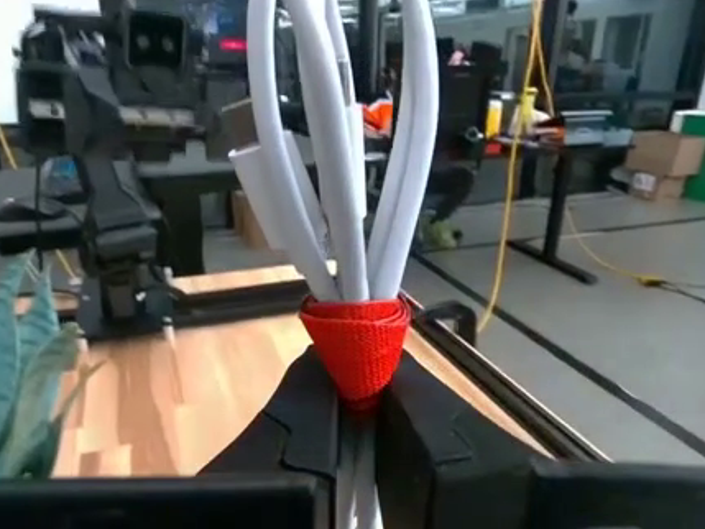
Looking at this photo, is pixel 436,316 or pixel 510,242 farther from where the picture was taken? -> Pixel 510,242
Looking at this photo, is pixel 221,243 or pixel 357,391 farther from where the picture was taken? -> Pixel 221,243
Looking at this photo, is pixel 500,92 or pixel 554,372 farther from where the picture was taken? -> Pixel 500,92
